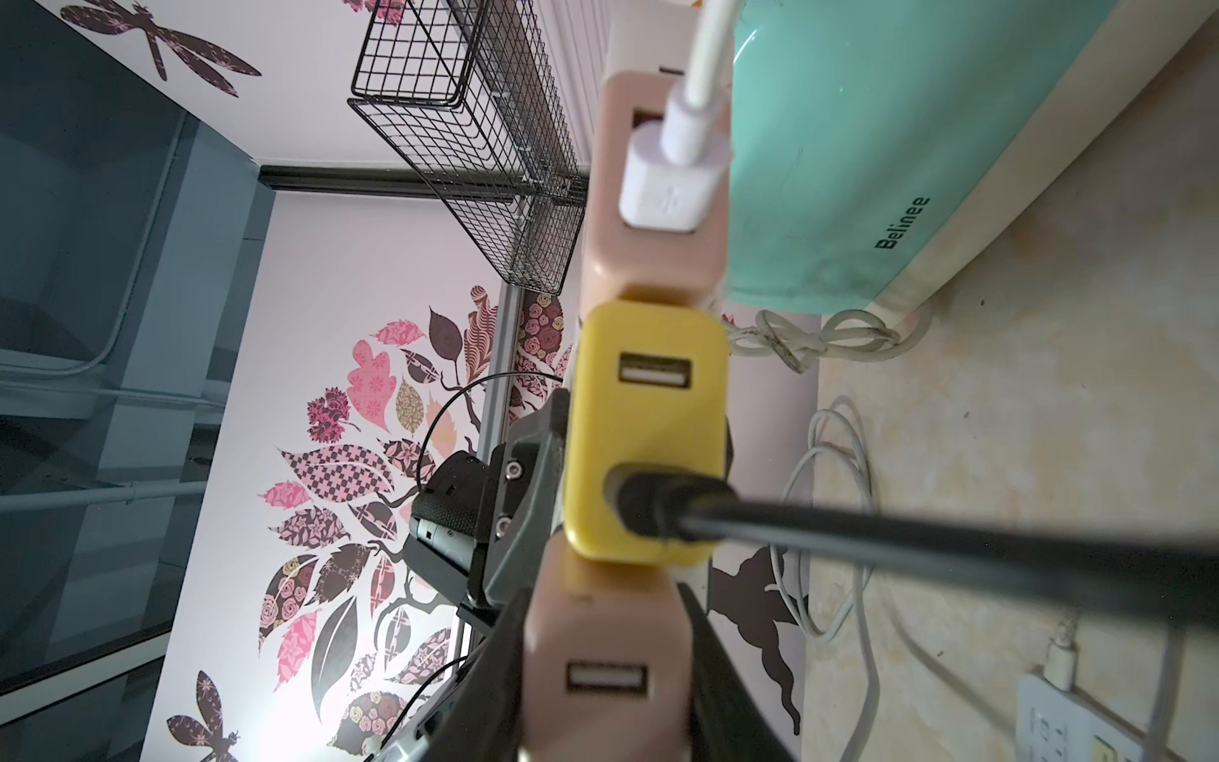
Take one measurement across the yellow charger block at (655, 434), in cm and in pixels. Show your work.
Real size ~ 2.7 cm
Opposite edges: (569, 427), (725, 440)
Size in the image = sqrt((725 - 569)**2 + (440 - 427)**2) = 157 px
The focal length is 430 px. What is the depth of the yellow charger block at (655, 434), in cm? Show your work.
Depth = focal length * real size / size in the image = 430 * 2.7 / 157 = 7.4 cm
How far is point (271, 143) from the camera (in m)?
0.685
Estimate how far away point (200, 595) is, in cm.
67.7
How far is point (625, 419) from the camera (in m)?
0.072
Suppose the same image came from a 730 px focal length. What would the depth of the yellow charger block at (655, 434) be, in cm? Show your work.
Depth = focal length * real size / size in the image = 730 * 2.7 / 157 = 12.6 cm
